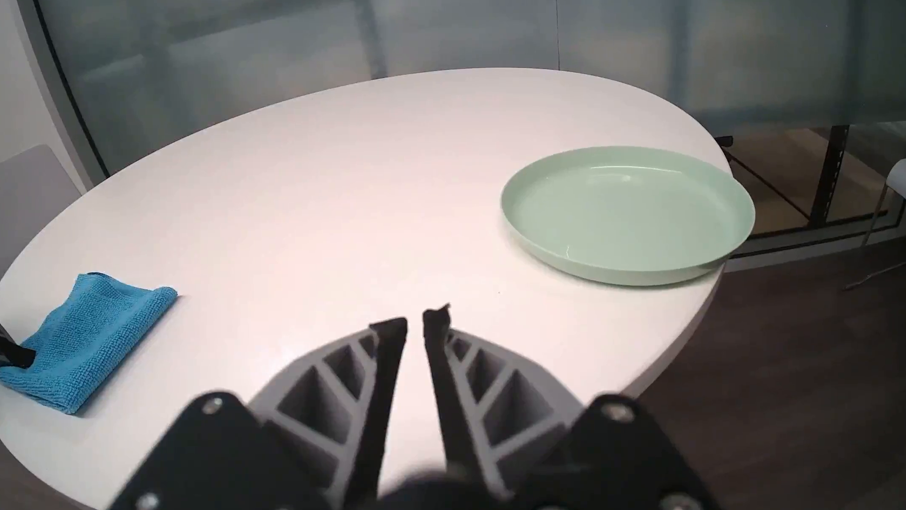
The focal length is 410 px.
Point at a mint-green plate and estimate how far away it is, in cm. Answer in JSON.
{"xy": [619, 215], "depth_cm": 31.5}
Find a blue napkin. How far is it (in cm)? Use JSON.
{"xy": [107, 315], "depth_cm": 30.5}
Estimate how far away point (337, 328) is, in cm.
26.7
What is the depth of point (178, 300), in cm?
32.3
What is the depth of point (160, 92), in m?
1.081
